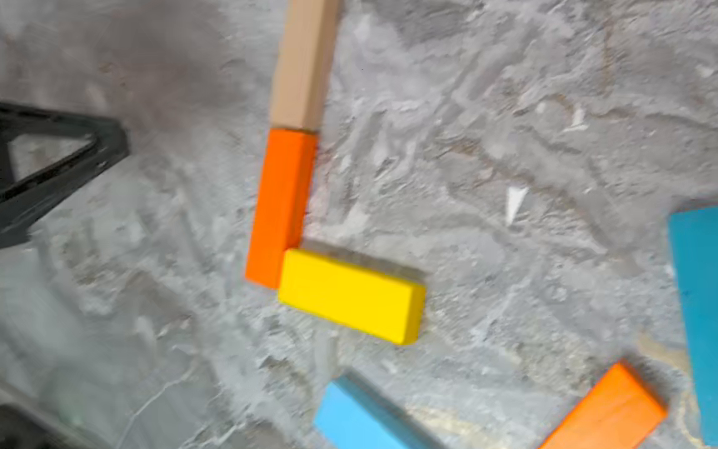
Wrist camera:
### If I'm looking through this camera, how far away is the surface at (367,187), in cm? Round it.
I'd estimate 33 cm.

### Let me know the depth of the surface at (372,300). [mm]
Depth: 307 mm.

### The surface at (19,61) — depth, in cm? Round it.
Roughly 57 cm from the viewpoint.

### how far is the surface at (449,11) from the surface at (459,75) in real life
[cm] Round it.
~3 cm

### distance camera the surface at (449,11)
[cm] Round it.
I'd say 30 cm.

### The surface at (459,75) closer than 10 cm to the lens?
no

